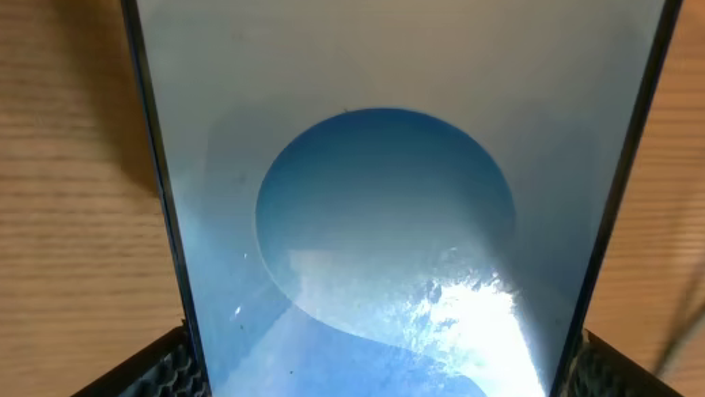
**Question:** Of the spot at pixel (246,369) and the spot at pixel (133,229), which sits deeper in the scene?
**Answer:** spot at pixel (133,229)

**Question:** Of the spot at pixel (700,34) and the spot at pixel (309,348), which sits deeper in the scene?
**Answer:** spot at pixel (700,34)

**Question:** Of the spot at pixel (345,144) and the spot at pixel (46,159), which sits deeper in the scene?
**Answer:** spot at pixel (46,159)

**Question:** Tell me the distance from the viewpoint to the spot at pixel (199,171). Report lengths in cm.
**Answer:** 7.9

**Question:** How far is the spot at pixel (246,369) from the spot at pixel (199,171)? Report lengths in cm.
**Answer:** 4.2

